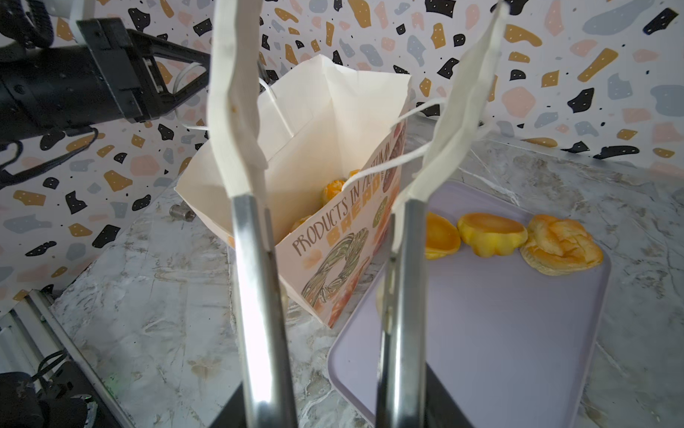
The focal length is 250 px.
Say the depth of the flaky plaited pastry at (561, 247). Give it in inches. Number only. 13.9
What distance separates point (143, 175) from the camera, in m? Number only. 0.624
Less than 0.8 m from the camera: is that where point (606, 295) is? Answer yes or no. Yes.
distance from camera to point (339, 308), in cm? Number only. 37.9
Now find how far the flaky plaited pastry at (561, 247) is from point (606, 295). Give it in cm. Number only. 9.1
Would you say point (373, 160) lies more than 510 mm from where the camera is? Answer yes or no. No.
